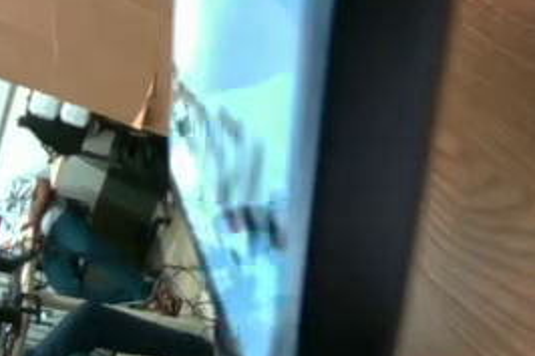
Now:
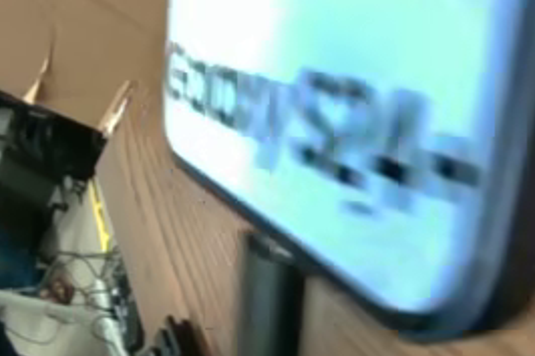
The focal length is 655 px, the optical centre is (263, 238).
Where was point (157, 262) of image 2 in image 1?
hidden
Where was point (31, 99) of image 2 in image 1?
[138, 124]
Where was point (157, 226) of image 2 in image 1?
hidden
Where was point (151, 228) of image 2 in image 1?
hidden
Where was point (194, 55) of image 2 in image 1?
moved
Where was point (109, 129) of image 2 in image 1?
hidden
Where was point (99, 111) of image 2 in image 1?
hidden
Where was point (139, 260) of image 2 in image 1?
hidden
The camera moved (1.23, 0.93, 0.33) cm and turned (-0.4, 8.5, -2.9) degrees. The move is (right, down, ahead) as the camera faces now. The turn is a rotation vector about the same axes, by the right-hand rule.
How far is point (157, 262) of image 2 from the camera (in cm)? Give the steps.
Same point in image 1: hidden, so can't triangulate
Depth by eye ~ 62.6 cm
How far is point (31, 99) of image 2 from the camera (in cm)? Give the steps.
Same point in image 1: (138, 124)
Lens distortion: small
Corrected for the turn = (138, 124) rotated by (0.4, -8.5, 2.9) degrees = (40, 106)
Shift in x = 40 - 31 = 9 px, too small to triangulate
Depth by eye ~ 81.2 cm
